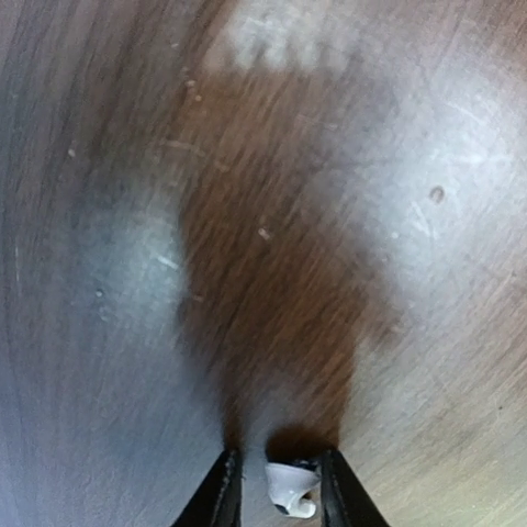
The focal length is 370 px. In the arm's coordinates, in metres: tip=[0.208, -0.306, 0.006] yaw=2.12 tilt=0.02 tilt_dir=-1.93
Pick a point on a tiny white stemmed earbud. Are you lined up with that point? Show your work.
Tiny white stemmed earbud: pixel (292, 490)
Where the gripper would land: (281, 466)
Gap right in the image ≈ 0.003 m
Gap up in the image ≈ -0.004 m
Image right, in the arm's axes = (cos(yaw), sin(yaw)) = (cos(2.12), sin(2.12)) = (-0.522, 0.853)
Image up, in the arm's axes = (-sin(yaw), cos(yaw)) = (-0.853, -0.522)
Move = gap right × image right + gap up × image up = 0.003 × (-0.522, 0.853) + (-0.004) × (-0.853, -0.522) = (0.002, 0.005) m
Goal = tip + move = (0.208, -0.306) + (0.002, 0.005) = (0.210, -0.301) m
Distance to move = √(0.002² + 0.005²) = 0.005 m
Lined up (within 0.02 m)? 0.005 < 0.02, so yes
